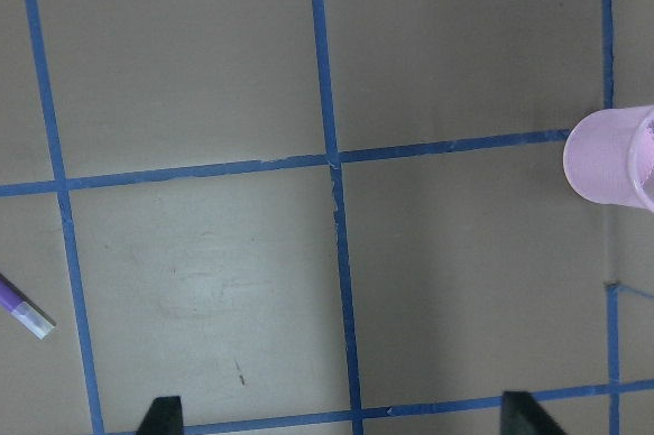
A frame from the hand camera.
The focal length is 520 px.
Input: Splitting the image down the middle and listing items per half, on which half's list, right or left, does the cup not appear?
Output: Left
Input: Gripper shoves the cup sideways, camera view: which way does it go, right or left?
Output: Right
